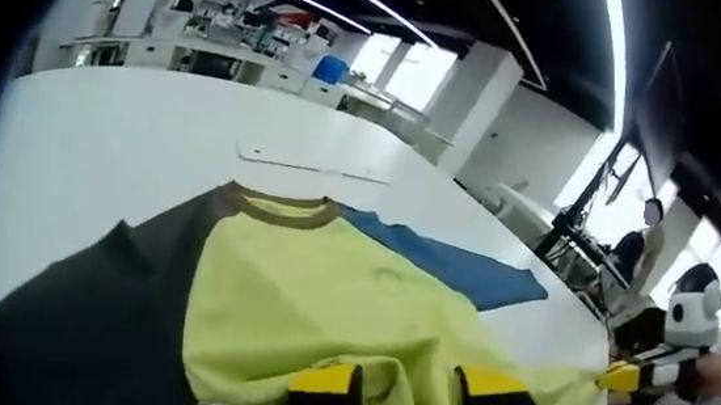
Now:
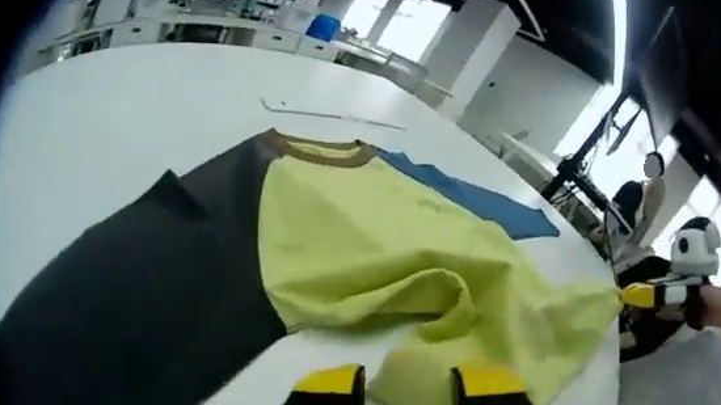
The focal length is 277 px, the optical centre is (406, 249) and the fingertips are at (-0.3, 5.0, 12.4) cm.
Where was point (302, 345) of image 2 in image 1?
out of view
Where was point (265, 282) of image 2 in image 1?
[184, 350]
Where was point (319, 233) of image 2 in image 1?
[252, 303]
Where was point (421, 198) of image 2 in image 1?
[380, 266]
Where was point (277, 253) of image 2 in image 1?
[200, 321]
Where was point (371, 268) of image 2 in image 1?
[293, 349]
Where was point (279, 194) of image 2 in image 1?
[219, 256]
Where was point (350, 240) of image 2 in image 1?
[284, 313]
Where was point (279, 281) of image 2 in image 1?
[195, 351]
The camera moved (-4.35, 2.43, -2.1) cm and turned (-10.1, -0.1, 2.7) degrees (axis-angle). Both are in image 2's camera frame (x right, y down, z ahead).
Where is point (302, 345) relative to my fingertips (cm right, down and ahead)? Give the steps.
In image 1: out of view, so can't triangulate
Depth by eye ≈ 13.2 cm
Right of the camera ≈ -5.5 cm
Down from the camera ≈ 5.1 cm
Offset = (right, down, depth) - fingertips = (-5.5, 5.1, 13.2) - (-0.3, 5.0, 12.4) = (-5.2, 0.1, 0.8) cm
Would the fingertips close on that exact spot? no
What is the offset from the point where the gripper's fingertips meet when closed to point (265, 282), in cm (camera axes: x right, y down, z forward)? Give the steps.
In image 1: (184, 350)
Lens distortion: too large to triangulate
Depth by eye ≈ 13.7 cm
Right of the camera ≈ -7.7 cm
Down from the camera ≈ 1.8 cm
Offset = (right, down, depth) - fingertips = (-7.7, 1.8, 13.7) - (-0.3, 5.0, 12.4) = (-7.4, -3.2, 1.3) cm
Would the fingertips close on that exact spot? no
